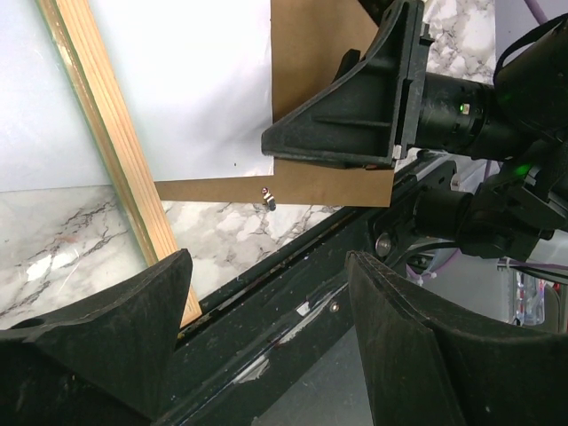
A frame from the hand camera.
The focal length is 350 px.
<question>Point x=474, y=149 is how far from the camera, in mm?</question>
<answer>265</answer>
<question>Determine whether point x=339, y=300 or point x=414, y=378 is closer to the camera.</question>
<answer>point x=414, y=378</answer>
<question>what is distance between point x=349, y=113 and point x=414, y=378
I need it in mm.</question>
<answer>178</answer>
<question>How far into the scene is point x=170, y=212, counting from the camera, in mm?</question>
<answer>253</answer>
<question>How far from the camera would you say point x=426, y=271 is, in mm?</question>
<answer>499</answer>
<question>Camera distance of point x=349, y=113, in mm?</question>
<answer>223</answer>
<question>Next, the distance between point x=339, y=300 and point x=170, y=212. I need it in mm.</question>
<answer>221</answer>
